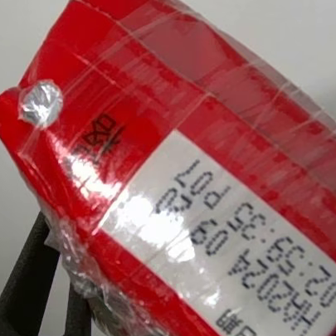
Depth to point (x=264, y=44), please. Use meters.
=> 0.190 m.
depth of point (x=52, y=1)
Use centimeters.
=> 20.8 cm.
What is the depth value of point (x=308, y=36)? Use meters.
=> 0.191 m.
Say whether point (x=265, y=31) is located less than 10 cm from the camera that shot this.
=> No.
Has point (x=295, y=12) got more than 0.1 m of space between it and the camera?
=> Yes.
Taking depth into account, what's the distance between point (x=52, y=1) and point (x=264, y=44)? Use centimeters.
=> 8.3 cm.
